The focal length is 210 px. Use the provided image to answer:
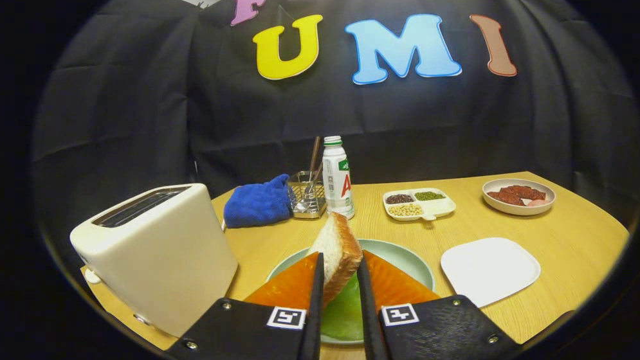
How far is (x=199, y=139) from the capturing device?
95.6 centimetres

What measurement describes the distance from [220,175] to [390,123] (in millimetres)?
824

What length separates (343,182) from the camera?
45.3 centimetres

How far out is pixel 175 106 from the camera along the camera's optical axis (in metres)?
0.855

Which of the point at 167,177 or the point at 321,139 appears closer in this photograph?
the point at 321,139

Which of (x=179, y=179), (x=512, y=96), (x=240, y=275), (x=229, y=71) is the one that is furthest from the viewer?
(x=179, y=179)

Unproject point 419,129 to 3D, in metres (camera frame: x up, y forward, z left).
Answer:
(0.182, 0.593, -0.312)

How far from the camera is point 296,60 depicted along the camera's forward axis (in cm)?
68.5

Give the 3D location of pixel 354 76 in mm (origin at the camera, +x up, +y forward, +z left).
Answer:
(395, 618, -109)

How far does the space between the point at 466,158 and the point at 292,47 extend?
808 millimetres

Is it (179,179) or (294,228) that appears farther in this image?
(179,179)

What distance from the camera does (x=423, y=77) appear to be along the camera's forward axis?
52.9 cm

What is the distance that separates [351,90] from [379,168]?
319 mm

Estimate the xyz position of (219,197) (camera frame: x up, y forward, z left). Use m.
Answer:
(-0.076, 0.701, 0.367)

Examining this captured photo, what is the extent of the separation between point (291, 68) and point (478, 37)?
0.728 m

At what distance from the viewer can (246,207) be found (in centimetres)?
47.2

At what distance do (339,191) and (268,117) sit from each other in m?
0.515

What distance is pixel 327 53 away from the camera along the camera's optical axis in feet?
2.070

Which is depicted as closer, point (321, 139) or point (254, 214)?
point (254, 214)

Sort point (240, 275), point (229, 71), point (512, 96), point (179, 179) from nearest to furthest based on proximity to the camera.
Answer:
1. point (240, 275)
2. point (512, 96)
3. point (229, 71)
4. point (179, 179)

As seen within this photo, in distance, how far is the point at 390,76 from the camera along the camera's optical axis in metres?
0.570

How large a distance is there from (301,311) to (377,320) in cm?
3.2

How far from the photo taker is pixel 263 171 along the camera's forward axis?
86.8 centimetres
